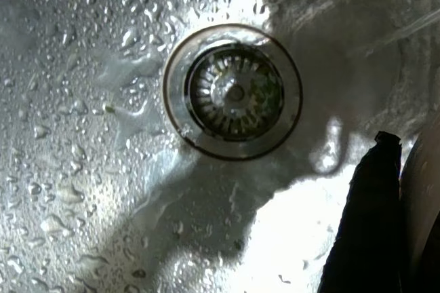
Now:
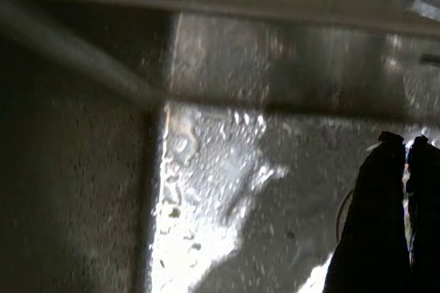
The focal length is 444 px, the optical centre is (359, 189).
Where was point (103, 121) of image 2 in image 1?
out of view
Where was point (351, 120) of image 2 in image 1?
out of view
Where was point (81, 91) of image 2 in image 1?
out of view
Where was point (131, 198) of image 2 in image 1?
out of view
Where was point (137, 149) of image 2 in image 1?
out of view
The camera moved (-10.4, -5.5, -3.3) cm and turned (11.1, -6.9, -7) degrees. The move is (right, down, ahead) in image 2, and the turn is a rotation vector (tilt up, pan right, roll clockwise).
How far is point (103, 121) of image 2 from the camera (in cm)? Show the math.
Same point in image 1: out of view, so can't triangulate
Depth by eye ≈ 33.8 cm
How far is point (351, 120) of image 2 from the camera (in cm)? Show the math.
Same point in image 1: out of view, so can't triangulate
Depth by eye ≈ 44.7 cm
